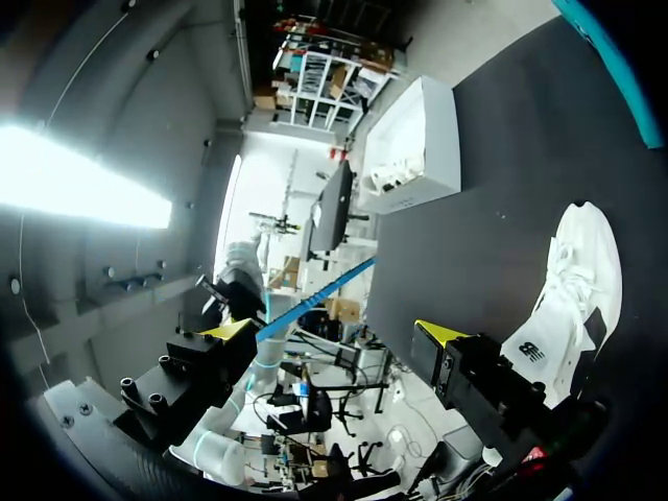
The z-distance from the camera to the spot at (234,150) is 4.29 m.
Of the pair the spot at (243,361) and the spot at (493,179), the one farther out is the spot at (493,179).
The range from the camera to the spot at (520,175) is 0.24 m.
